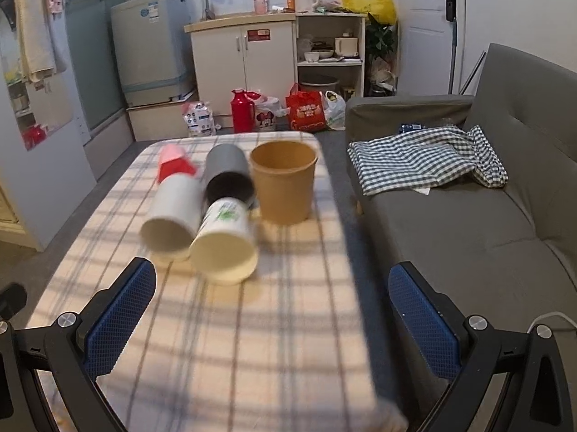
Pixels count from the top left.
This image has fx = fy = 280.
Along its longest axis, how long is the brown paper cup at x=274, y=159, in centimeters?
Maybe 11.6 cm.
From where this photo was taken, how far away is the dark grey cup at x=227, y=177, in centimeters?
36.6 cm.
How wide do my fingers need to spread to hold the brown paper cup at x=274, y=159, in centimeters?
7.2 cm wide.
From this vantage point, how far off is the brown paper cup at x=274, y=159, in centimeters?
Roughly 38.7 cm.
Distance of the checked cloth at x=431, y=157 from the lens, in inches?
Approximately 30.9 in.
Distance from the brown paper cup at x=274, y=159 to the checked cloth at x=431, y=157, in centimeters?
I get 63.7 cm.
